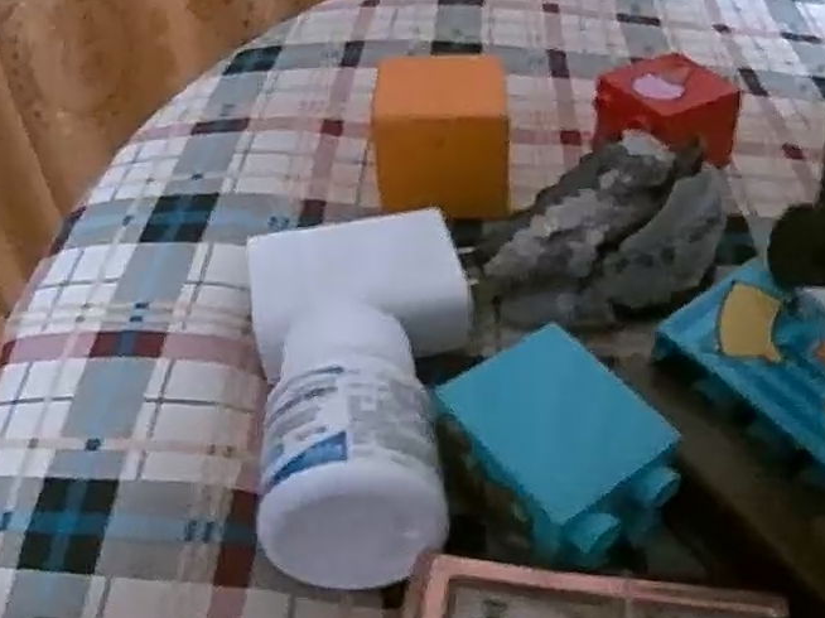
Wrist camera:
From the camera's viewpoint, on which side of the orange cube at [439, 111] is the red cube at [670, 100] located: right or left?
right
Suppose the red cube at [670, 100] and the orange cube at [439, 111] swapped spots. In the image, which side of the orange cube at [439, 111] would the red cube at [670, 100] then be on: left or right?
left
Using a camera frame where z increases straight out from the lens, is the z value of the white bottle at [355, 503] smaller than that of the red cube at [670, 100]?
yes
